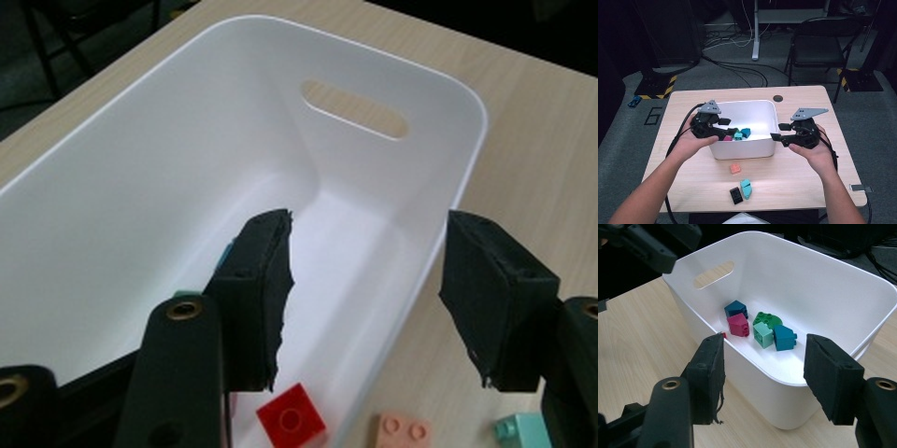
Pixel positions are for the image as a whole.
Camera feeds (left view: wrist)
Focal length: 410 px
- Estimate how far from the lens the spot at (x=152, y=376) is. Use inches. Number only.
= 2.3
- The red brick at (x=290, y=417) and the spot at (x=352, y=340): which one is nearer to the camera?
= red brick at (x=290, y=417)
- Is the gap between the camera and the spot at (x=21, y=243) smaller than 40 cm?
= yep
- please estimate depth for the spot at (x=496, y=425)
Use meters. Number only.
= 0.249
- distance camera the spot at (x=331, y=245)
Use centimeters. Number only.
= 33.2
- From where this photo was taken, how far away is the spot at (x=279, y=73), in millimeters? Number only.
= 289
